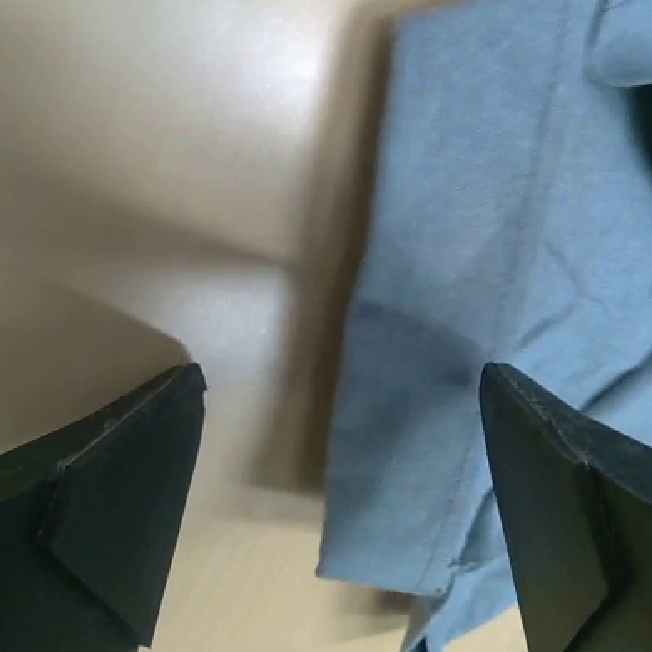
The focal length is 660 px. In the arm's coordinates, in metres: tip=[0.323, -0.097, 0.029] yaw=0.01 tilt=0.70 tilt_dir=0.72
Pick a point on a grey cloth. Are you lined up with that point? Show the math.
Grey cloth: pixel (442, 445)
Where the gripper would land, going straight down: (335, 371)
Offset right in the picture ≈ 0.024 m
Offset up in the picture ≈ -0.023 m
Picture right, in the arm's axes = (cos(yaw), sin(yaw)) = (cos(0.01), sin(0.01)) = (1.000, 0.010)
Picture up, in the arm's axes = (-sin(yaw), cos(yaw)) = (-0.010, 1.000)
Move = offset right · picture right + offset up · picture up = 0.024 · (1.000, 0.010) + (-0.023) · (-0.010, 1.000) = (0.024, -0.023) m
New position = tip + move = (0.323, -0.097) + (0.024, -0.023) = (0.347, -0.120) m
Length of the move = √(0.024² + (-0.023)²) = 0.033 m
Lined up (within 0.02 m)? 0.033 ≥ 0.02, so no
